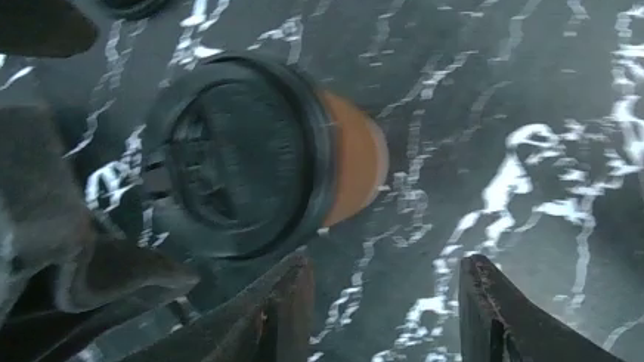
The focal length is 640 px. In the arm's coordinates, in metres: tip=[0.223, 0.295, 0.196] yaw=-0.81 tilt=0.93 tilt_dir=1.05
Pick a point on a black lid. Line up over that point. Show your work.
Black lid: pixel (237, 132)
Going straight down, the gripper lands at: (525, 228)
Gap right in the image ≈ -0.094 m
Gap up in the image ≈ 0.042 m
Image right, in the arm's axes = (cos(yaw), sin(yaw)) = (cos(-0.81), sin(-0.81)) = (0.689, -0.724)
Image up, in the arm's axes = (-sin(yaw), cos(yaw)) = (0.724, 0.689)
Move = gap right · image right + gap up · image up = -0.094 · (0.689, -0.724) + 0.042 · (0.724, 0.689) = (-0.034, 0.097) m
New position = tip + move = (0.223, 0.295) + (-0.034, 0.097) = (0.189, 0.392) m
Distance to move = √((-0.034)² + 0.097²) = 0.103 m
Lined up before moving (within 0.02 m)? 0.103 ≥ 0.02, so no
